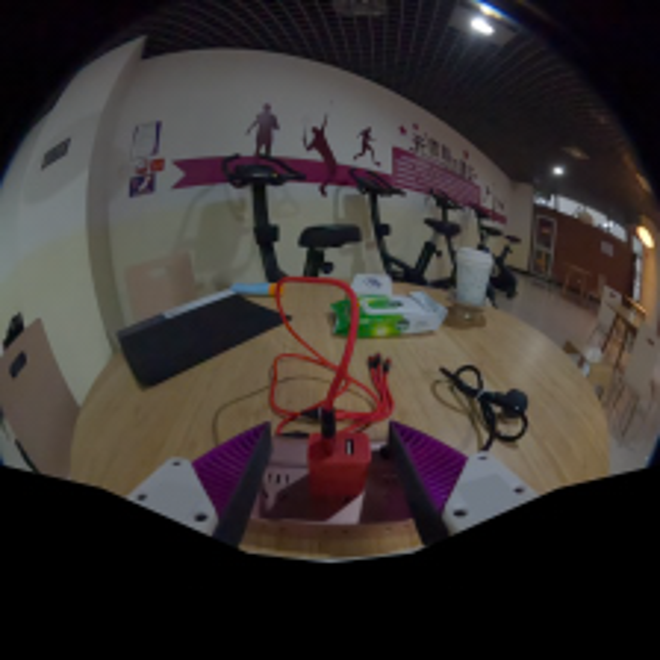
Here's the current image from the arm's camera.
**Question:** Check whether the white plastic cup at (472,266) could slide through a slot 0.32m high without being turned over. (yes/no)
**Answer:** Yes

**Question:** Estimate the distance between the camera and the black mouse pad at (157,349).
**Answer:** 0.373m

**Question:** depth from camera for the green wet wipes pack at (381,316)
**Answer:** 0.447m

